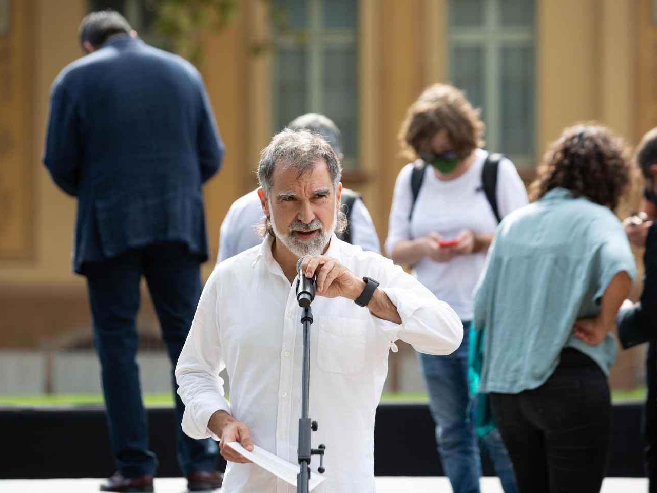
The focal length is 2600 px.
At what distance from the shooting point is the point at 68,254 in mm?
30754

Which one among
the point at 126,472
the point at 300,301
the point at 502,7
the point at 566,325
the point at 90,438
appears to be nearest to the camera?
the point at 300,301

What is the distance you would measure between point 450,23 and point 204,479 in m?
20.6

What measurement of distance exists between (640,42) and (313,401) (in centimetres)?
2380

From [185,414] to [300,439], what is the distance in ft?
2.55

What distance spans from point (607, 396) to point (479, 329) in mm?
869

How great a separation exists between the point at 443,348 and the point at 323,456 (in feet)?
1.36

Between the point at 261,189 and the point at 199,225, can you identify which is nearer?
the point at 261,189

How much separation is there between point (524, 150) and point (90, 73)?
20227 mm

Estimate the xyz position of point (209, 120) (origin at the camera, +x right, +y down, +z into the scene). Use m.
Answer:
(-0.51, -0.54, 11.24)

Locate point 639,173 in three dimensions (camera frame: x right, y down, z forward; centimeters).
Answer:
(117, -28, 985)

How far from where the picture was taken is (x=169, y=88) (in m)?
10.9

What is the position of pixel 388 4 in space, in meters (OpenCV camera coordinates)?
(0.69, -2.79, 30.15)

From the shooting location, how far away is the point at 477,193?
11372 millimetres

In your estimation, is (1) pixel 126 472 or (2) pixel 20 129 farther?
(2) pixel 20 129

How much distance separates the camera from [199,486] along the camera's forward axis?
10507 millimetres

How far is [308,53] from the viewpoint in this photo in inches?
1224

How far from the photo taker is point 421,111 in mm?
11333

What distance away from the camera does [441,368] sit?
10848 mm

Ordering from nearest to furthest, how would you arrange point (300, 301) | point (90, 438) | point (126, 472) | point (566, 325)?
point (300, 301)
point (566, 325)
point (126, 472)
point (90, 438)

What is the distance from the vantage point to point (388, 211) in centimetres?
2970

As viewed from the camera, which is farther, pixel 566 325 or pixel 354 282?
pixel 566 325

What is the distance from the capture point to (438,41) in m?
30.3
